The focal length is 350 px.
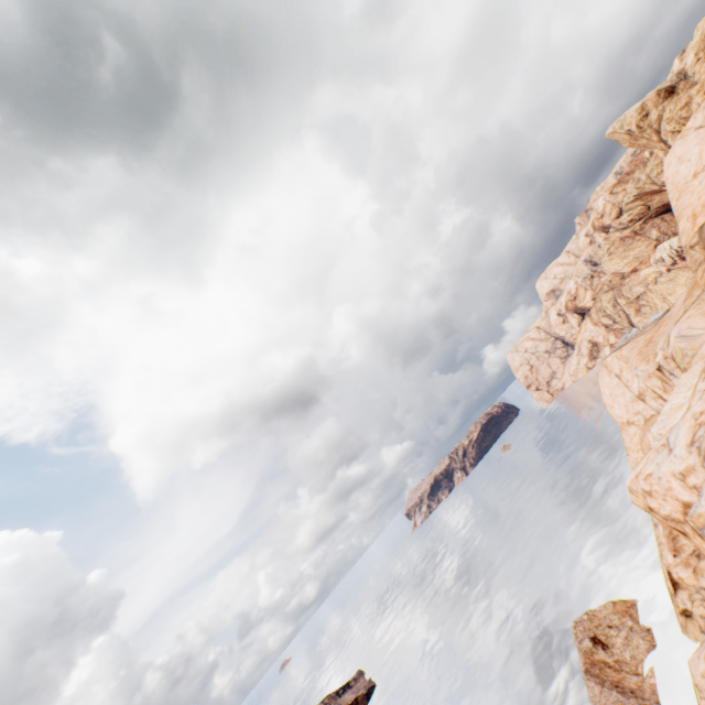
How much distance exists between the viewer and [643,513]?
48.8 metres

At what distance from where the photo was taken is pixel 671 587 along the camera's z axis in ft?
107

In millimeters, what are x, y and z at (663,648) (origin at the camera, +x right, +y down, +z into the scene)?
(28802, 27374, 32625)

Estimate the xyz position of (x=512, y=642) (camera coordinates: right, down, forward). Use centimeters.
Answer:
(2381, 4313, 5238)

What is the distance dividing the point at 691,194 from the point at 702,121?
5.79 meters

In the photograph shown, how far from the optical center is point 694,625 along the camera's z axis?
30906 mm

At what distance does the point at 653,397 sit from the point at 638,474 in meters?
21.5

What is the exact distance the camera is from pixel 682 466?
41.3ft

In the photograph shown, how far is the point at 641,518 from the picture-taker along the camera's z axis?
4850cm

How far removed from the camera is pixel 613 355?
3566cm

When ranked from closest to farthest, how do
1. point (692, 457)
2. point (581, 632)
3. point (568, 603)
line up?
point (692, 457)
point (581, 632)
point (568, 603)

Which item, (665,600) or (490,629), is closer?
(665,600)

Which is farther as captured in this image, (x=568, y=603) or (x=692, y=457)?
(x=568, y=603)

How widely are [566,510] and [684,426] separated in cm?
6896

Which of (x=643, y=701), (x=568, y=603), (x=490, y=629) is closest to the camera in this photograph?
(x=643, y=701)

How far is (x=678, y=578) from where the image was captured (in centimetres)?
3231

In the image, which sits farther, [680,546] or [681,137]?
[680,546]

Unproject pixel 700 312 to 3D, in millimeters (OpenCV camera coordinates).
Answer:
(21691, -2509, 22000)

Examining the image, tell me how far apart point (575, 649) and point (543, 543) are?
27458mm

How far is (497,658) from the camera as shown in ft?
173

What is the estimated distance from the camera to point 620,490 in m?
57.8

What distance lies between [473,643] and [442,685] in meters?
8.38

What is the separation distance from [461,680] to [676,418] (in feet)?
200
